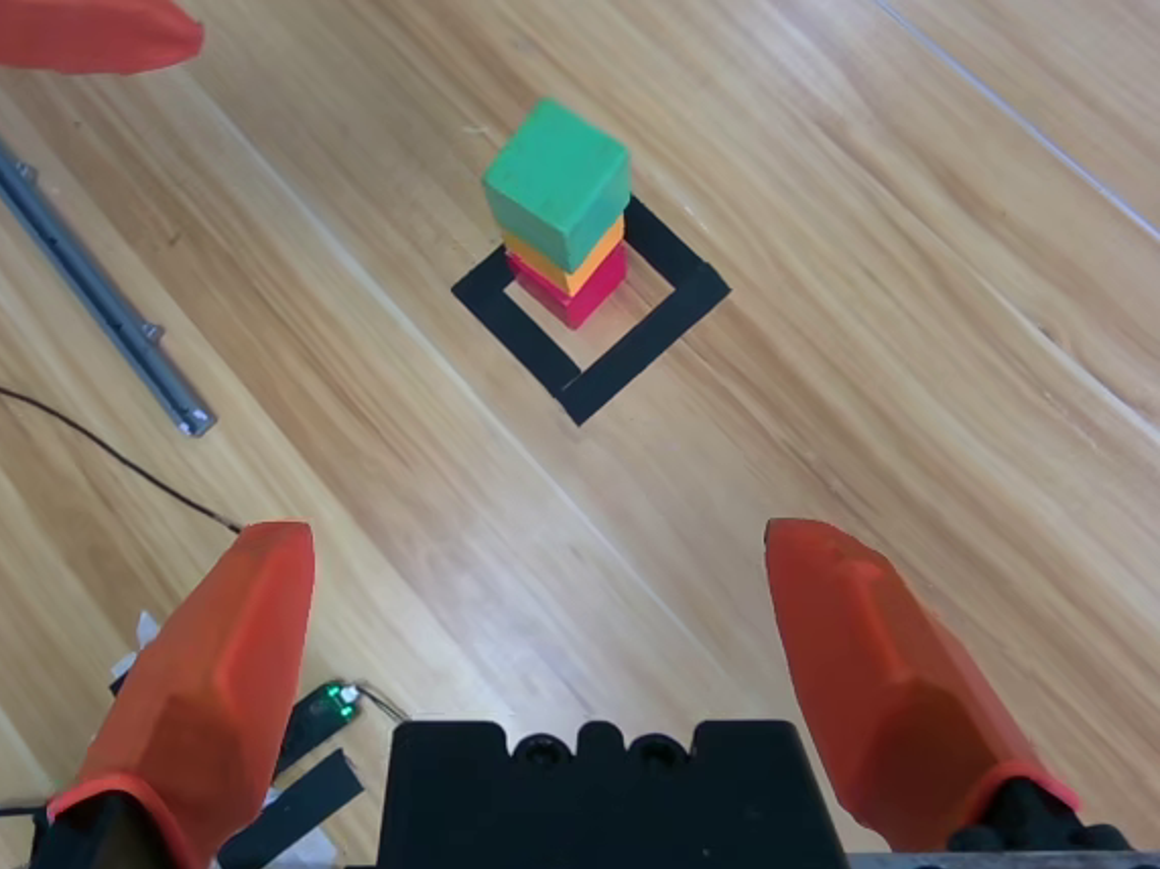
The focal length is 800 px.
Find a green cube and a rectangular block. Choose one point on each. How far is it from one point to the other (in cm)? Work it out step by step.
Green cube: pixel (557, 183), depth ≈ 29.4 cm
Rectangular block: pixel (575, 309), depth ≈ 38.8 cm
Gap in the image plane ≈ 2.8 cm
Depth gap = 38.8 - 29.4 = 9.4 cm
Total distance = √(gap in the image plane² + depth gap²) = √(2.8² + 9.4²) = 9.8 cm
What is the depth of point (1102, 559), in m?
0.357
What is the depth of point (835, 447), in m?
0.382
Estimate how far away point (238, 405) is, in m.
0.437
